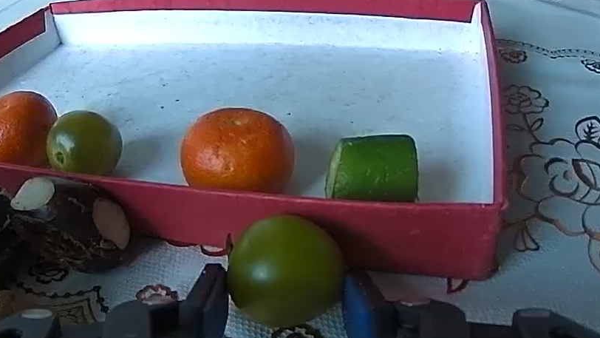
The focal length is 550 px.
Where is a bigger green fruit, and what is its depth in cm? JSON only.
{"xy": [285, 273], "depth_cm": 13.4}
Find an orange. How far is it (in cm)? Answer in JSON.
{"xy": [236, 149], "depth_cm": 20.4}
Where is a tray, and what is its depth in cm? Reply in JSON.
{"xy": [335, 66], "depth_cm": 31.6}
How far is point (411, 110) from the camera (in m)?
0.27
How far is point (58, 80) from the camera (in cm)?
34.9
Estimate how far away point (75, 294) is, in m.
0.19
